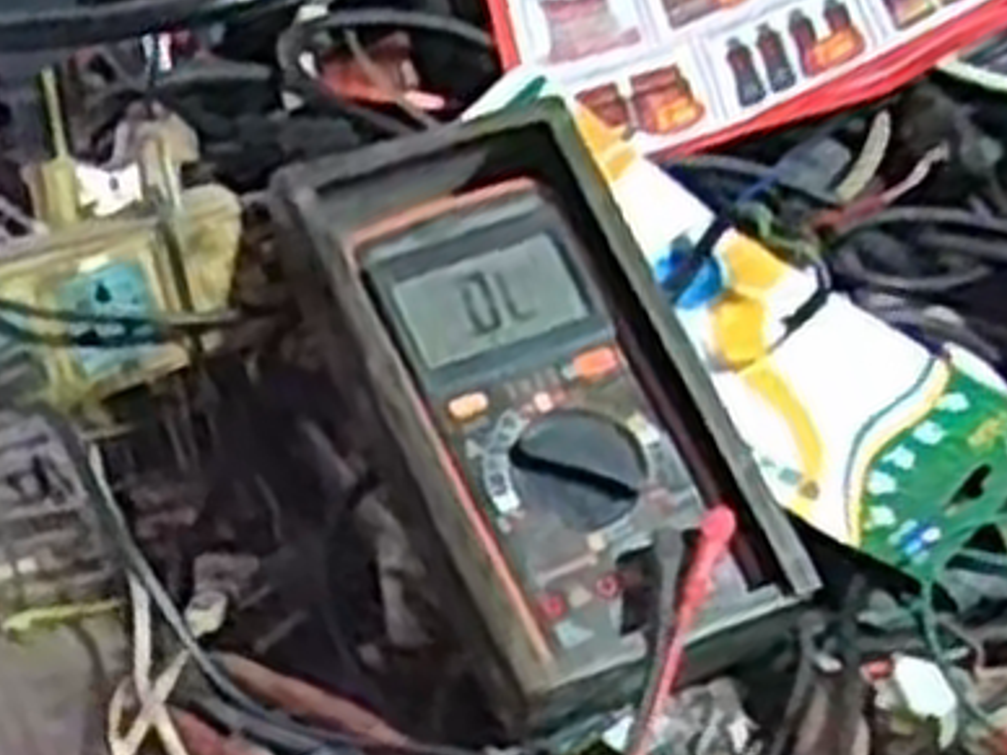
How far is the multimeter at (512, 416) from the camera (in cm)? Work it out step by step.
Edge pixels: (413, 133), (699, 674)
Physical span ~ 20.2 cm
Span in pixels = sqrt((699 - 413)**2 + (674 - 133)**2) = 612 px
Focal length ~ 1980 px
Depth = focal length * physical span / span in pixels = 1980 * 20.2 / 612 = 65.4 cm
